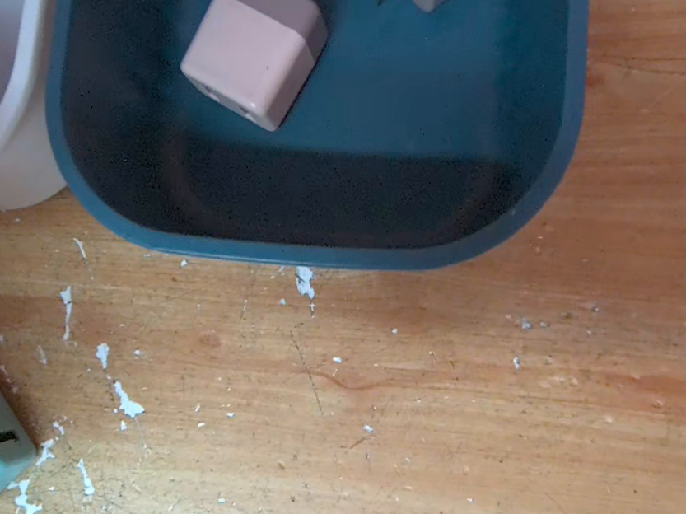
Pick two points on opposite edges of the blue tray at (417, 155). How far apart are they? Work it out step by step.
Real span ≈ 16.4 cm
Edge pixels: (57, 17), (586, 27)
Span in the image = √((586 − 57)² + (27 − 17)²) = 529 px
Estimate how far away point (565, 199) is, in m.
0.219
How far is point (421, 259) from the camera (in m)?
0.157
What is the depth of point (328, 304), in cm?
22.5
